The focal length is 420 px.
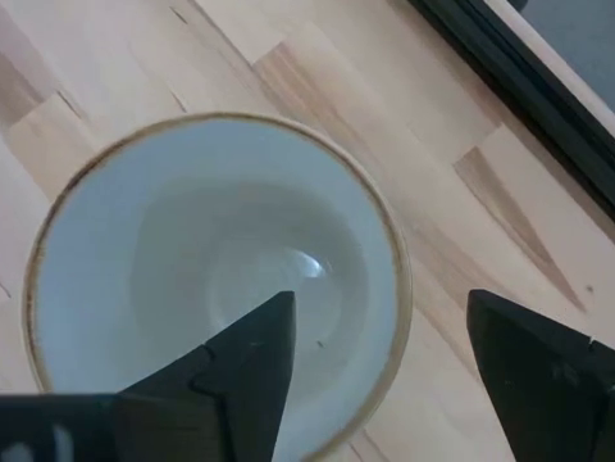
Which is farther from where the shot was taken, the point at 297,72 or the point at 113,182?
the point at 297,72

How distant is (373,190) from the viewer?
4.05 inches

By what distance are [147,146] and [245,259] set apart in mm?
110

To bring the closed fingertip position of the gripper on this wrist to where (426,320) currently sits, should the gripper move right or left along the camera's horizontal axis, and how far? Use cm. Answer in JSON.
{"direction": "right", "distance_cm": 4.2}

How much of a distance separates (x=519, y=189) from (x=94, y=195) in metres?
0.202

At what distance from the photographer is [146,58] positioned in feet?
0.800

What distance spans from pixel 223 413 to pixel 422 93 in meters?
0.213

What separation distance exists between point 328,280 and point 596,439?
16.2cm

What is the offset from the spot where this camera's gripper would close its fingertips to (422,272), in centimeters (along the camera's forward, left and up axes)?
(10.8, -4.1, -0.3)

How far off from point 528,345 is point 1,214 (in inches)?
10.33

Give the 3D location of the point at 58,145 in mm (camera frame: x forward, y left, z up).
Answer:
(239, 136, 47)

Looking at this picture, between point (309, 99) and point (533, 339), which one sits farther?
point (309, 99)

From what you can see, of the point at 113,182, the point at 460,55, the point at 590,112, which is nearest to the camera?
the point at 113,182

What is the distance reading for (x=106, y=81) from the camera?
9.57 inches

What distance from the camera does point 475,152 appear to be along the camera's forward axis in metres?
0.223

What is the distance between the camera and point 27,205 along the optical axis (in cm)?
23.5

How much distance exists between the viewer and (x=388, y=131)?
0.749 ft

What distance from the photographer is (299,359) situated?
0.698 feet

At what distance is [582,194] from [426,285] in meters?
0.101

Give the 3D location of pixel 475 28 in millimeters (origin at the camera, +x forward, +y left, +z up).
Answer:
(219, -92, 110)

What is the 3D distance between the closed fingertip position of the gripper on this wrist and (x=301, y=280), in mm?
112

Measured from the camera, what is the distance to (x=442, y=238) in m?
0.218

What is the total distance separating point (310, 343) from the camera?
8.43 inches

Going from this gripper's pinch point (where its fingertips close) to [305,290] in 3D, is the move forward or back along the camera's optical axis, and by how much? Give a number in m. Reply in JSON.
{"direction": "forward", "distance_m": 0.109}

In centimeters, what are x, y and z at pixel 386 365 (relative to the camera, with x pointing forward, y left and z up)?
(10.0, -1.9, -3.3)

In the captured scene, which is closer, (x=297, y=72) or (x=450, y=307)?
(x=450, y=307)

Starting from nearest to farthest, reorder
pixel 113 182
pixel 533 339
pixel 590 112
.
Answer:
pixel 533 339 → pixel 113 182 → pixel 590 112
